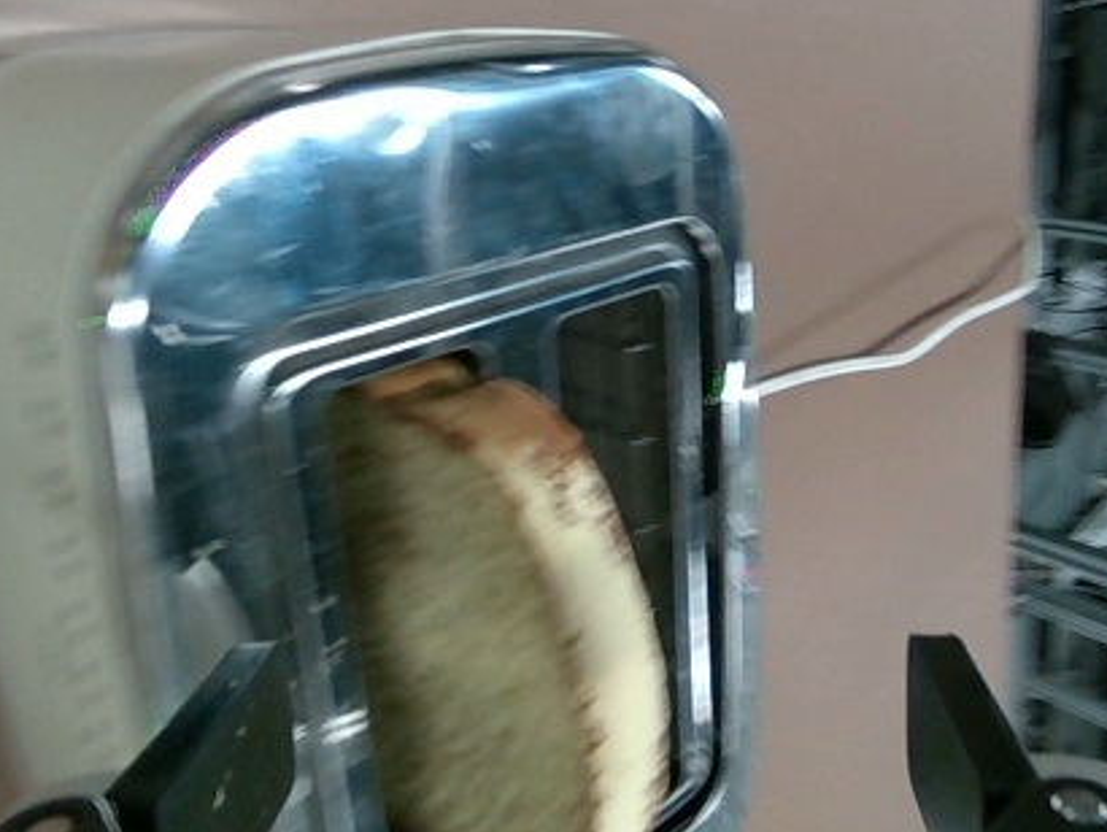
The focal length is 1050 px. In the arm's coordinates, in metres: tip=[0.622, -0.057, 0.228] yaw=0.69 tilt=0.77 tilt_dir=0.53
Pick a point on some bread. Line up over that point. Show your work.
Bread: at (506, 636)
Going straight down, the gripper lands at: (488, 588)
Error right in the picture ≈ 0.003 m
Error up in the picture ≈ -0.010 m
Picture right, in the arm's axes = (cos(yaw), sin(yaw)) = (cos(0.69), sin(0.69)) = (0.771, 0.637)
Picture up, in the arm's axes = (-sin(yaw), cos(yaw)) = (-0.637, 0.771)
Move = error right × picture right + error up × picture up = 0.003 × (0.771, 0.637) + (-0.010) × (-0.637, 0.771) = (0.009, -0.006) m
Target = tip + move = (0.622, -0.057) + (0.009, -0.006) = (0.631, -0.063) m
Length of the move = √(0.009² + (-0.006)²) = 0.011 m
Lined up before moving (within 0.02 m)? 0.011 < 0.02, so yes
